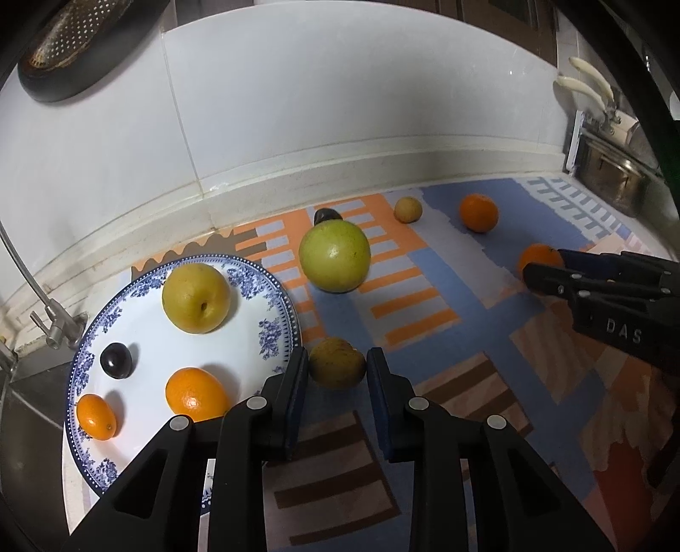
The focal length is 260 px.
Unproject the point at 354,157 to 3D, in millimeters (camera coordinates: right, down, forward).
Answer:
(20, -152, 277)

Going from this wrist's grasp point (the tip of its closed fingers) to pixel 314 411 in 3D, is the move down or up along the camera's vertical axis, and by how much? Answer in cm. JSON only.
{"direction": "down", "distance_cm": 3.0}

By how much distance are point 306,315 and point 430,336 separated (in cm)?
8.2

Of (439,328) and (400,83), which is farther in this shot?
(400,83)

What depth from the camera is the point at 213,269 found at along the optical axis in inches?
6.20

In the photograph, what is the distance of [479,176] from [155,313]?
43.8 centimetres

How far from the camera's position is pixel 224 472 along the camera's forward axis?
1.83 inches

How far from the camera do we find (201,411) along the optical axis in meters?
0.106

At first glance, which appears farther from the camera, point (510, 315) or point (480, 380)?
point (510, 315)

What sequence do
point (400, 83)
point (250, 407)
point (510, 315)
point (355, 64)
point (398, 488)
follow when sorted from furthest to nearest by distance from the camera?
point (400, 83) > point (355, 64) > point (510, 315) > point (398, 488) > point (250, 407)

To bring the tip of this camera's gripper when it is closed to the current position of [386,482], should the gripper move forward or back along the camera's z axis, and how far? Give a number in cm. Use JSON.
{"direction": "back", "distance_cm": 3.4}

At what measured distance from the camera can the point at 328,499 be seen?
9.3 cm

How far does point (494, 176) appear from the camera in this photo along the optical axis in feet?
1.076

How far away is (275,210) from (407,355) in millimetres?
218

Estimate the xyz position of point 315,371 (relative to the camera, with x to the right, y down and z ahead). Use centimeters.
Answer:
(-1.0, 3.8, 11.6)

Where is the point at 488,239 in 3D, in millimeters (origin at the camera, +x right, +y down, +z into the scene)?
(145, -47, 218)

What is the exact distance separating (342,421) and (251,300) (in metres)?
0.102

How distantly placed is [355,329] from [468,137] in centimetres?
33.7

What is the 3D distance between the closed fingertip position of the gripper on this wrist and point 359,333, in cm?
3.4

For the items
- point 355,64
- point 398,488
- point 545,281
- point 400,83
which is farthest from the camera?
point 400,83

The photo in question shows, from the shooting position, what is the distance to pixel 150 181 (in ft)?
0.706

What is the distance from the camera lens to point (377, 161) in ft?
0.924

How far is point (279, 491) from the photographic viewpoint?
97 mm

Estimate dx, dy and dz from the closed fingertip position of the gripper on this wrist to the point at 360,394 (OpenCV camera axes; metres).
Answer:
(0.013, 0.022, 0.002)

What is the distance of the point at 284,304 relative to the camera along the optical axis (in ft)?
0.545

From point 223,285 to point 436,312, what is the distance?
14.1 centimetres

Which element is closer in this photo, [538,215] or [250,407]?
[250,407]
